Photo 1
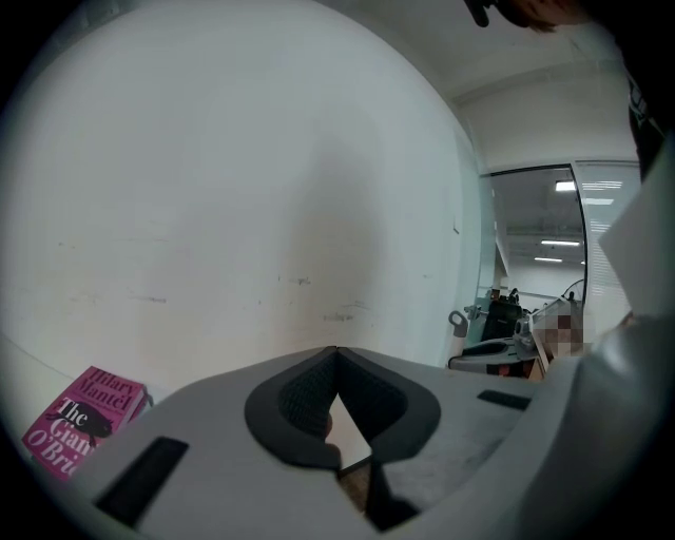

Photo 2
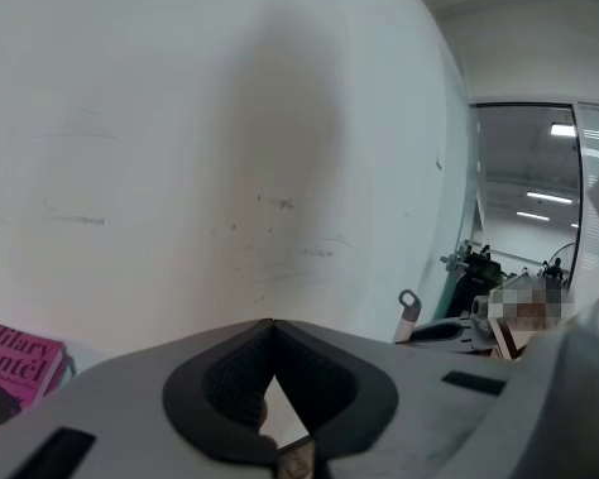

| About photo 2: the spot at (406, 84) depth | 48.1 centimeters |
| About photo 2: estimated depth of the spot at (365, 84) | 36.7 centimeters |
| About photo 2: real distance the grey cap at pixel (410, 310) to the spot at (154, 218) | 35.0 centimeters |
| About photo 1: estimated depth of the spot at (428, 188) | 55.9 centimeters |
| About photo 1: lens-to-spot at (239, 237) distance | 25.6 centimeters |
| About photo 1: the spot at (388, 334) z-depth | 48.5 centimeters |
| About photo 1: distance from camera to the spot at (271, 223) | 28.2 centimeters |
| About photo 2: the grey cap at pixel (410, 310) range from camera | 23.3 centimeters |
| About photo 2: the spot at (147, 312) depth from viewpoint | 21.4 centimeters |
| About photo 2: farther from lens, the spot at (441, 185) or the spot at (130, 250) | The spot at (441, 185) |
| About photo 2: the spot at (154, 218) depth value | 19.8 centimeters |
